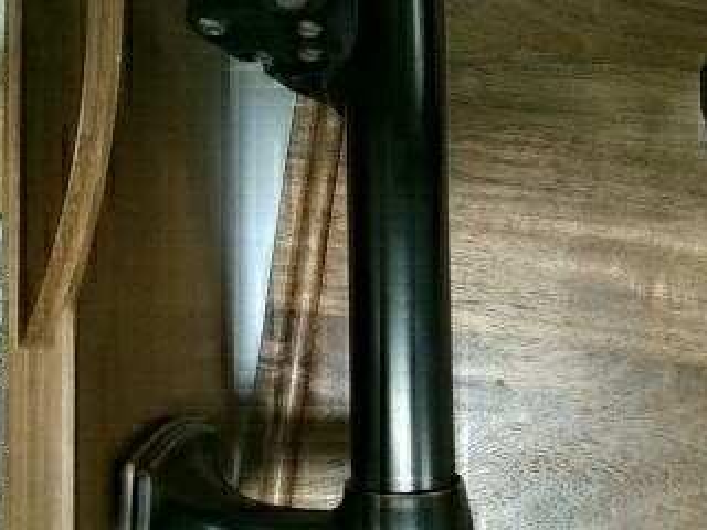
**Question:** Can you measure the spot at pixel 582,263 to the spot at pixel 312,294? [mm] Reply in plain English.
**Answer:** Roughly 82 mm in a straight line.

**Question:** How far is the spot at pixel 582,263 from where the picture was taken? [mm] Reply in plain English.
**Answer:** 202 mm, roughly.

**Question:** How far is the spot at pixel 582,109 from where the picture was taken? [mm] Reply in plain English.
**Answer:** Estimated at 204 mm.

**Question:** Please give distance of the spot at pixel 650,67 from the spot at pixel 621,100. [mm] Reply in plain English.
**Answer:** Roughly 14 mm in a straight line.

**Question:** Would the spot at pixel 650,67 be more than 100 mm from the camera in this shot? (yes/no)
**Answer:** yes

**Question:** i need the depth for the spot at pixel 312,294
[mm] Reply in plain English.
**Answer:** Maybe 209 mm.

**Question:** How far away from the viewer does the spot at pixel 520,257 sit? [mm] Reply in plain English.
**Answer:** Its depth is about 204 mm.

